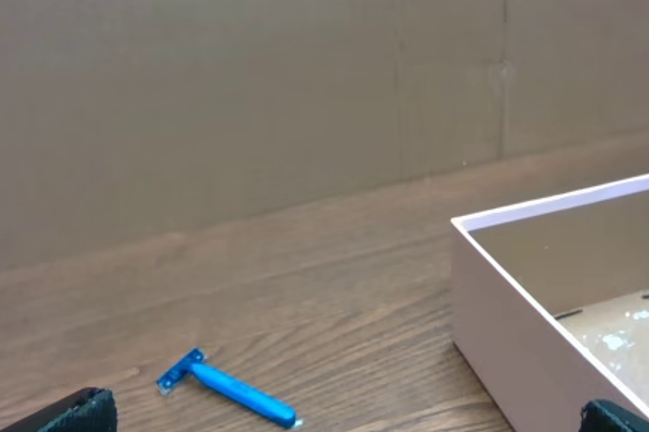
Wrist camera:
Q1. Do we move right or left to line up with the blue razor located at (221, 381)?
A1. left

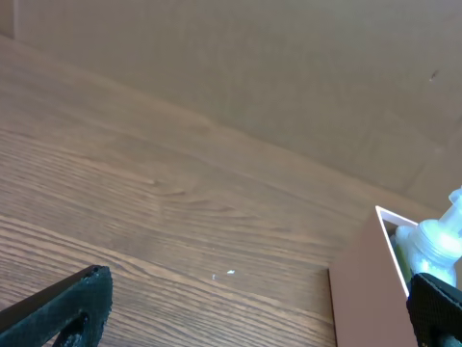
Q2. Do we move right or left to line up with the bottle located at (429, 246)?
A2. right

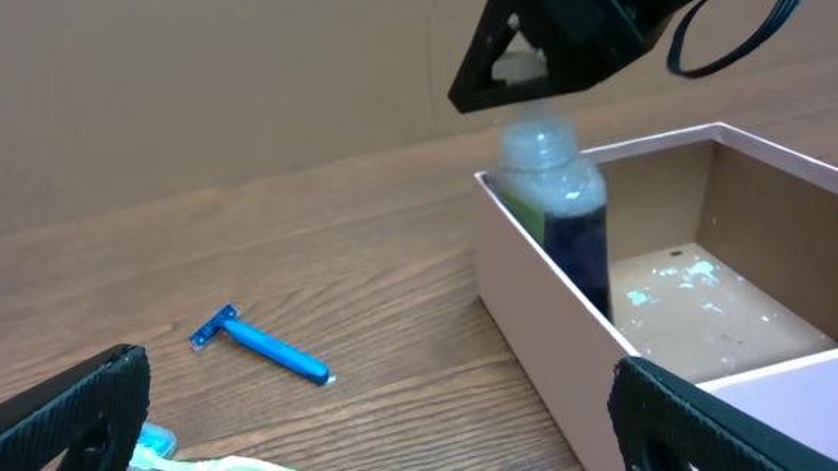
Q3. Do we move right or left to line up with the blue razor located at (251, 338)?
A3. left

